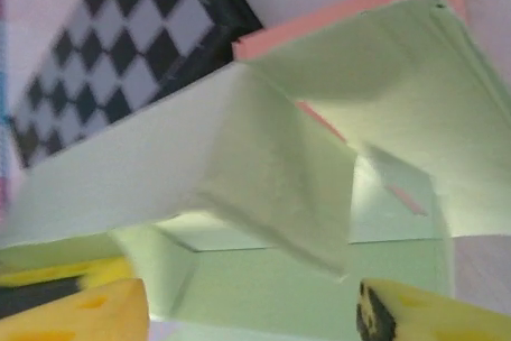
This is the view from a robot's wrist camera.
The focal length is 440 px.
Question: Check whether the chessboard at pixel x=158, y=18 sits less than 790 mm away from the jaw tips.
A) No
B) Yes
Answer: B)

